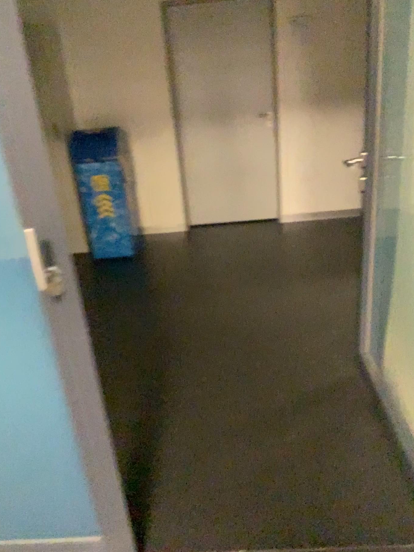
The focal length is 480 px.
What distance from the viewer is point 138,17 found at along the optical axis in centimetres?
418

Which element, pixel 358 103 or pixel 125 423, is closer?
pixel 125 423

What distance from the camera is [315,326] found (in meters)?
2.89

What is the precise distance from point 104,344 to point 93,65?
2.69m

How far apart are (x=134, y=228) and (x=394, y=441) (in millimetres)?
3473

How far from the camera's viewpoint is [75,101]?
4358 millimetres

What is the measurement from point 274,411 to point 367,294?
67 centimetres

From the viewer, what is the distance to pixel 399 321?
6.48 feet

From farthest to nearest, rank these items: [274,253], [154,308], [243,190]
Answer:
[243,190], [274,253], [154,308]

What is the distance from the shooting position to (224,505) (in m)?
1.73

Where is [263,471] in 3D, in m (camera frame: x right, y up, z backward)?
(0.22, -0.75, -1.87)

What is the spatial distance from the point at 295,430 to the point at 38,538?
3.51ft

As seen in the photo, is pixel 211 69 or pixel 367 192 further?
pixel 211 69

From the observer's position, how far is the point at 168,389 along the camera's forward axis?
2.43m

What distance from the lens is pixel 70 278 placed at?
3.78 feet

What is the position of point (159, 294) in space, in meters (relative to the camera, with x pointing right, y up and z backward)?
(-0.35, -0.13, -3.52)

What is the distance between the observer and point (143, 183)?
4.71m

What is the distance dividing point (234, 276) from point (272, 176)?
1.52 meters

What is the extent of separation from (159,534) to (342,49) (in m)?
4.06

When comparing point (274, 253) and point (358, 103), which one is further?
point (358, 103)

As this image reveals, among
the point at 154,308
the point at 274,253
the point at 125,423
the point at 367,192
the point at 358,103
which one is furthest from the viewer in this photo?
the point at 358,103

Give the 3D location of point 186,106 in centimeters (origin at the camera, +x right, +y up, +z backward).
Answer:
(-19, 160, -454)

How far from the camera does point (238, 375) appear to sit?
8.17ft
